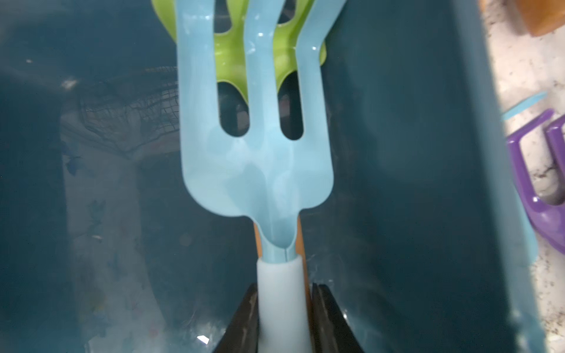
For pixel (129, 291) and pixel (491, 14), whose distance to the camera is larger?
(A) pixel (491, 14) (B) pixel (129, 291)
A
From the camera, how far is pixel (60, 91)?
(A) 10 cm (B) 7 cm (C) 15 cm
A
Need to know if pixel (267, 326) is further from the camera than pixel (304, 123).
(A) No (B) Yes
A
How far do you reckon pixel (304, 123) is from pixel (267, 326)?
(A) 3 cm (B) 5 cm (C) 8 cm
C
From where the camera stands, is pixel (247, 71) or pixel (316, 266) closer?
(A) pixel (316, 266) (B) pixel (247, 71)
B
